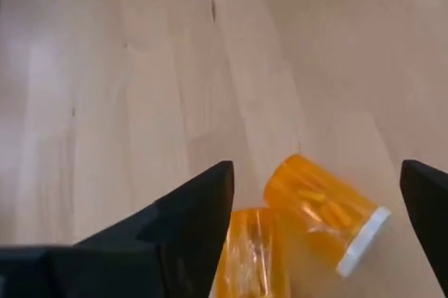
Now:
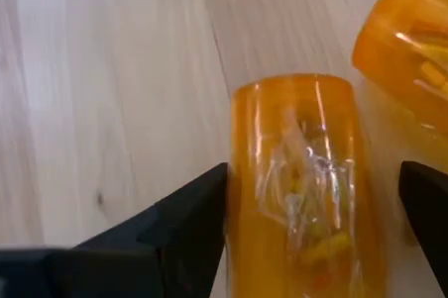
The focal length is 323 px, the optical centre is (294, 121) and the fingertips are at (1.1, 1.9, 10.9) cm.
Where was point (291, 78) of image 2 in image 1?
[246, 210]
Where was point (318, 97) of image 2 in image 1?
[258, 218]
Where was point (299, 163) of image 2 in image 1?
[245, 252]
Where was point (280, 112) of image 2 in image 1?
[239, 226]
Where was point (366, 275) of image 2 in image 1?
out of view
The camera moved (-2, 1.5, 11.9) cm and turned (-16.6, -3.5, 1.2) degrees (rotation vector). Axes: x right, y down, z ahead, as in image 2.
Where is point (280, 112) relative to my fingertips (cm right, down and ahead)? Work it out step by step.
Same point in image 1: (239, 226)
Lens distortion: too large to triangulate
Estimated depth ≈ 9.7 cm
Right of the camera = (x − centre x) × depth ÷ focal length = (280 − 294) × 9.7 ÷ 323 = -0.4 cm
Down from the camera = (y − centre y) × depth ÷ focal length = (112 − 121) × 9.7 ÷ 323 = -0.3 cm
From the fingertips = (right, down, depth) − fingertips = (-0.4, -0.3, 9.7) − (1.1, 1.9, 10.9) = (-1.5, -2.2, -1.2) cm
Between the fingers? no
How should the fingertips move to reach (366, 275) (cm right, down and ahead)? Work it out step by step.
Same point in image 1: out of view, so can't triangulate
Estimated depth ≈ 9.4 cm
Right of the camera = (x − centre x) × depth ÷ focal length = (366 − 294) × 9.4 ÷ 323 = 2.1 cm
Down from the camera = (y − centre y) × depth ÷ focal length = (275 − 121) × 9.4 ÷ 323 = 4.5 cm
From the fingertips = (right, down, depth) − fingertips = (2.1, 4.5, 9.4) − (1.1, 1.9, 10.9) = (1.0, 2.6, -1.5) cm
Between the fingers? no
